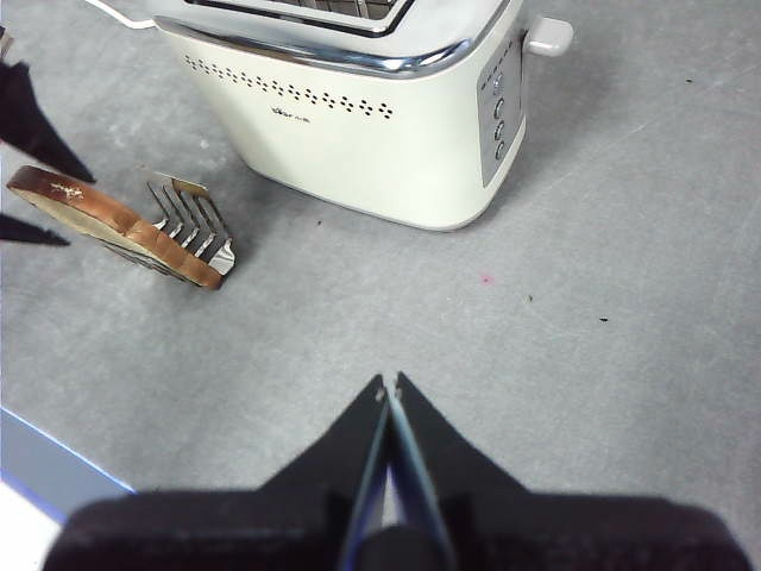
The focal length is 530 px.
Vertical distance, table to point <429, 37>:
18.1 cm
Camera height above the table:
38.0 cm
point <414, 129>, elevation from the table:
13.2 cm
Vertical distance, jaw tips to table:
25.9 cm
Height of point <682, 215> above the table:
0.0 cm
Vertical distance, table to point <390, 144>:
11.6 cm
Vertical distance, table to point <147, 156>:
0.0 cm
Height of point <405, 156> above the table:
10.7 cm
